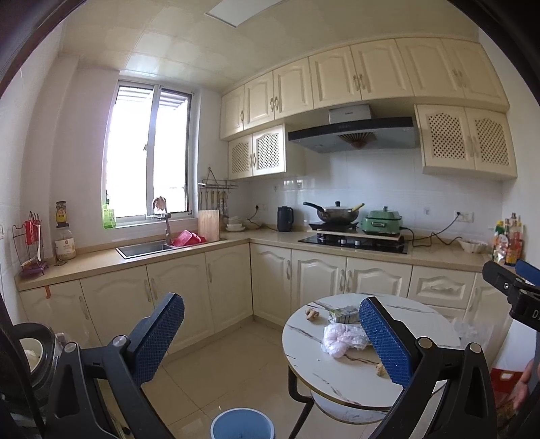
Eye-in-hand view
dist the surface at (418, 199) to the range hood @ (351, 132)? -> 0.82 m
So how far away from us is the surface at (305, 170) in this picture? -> 2.15 m
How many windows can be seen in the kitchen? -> One
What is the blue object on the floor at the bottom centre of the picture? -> A bucket or tub
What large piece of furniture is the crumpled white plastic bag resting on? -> The round table
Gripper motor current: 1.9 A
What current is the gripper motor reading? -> 1.9 A
